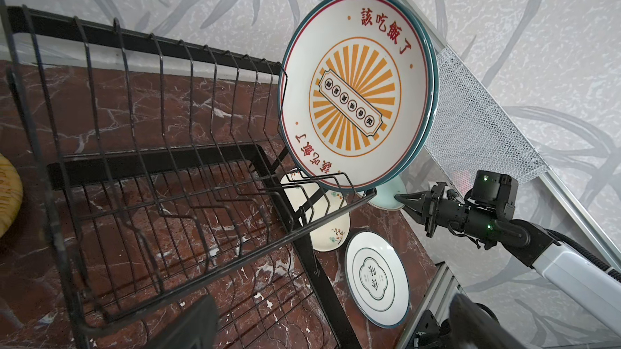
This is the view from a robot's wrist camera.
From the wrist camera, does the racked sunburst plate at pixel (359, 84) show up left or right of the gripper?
Right.

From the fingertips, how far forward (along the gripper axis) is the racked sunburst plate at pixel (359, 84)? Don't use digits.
Twenty-two centimetres.

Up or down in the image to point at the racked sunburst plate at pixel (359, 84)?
Up.

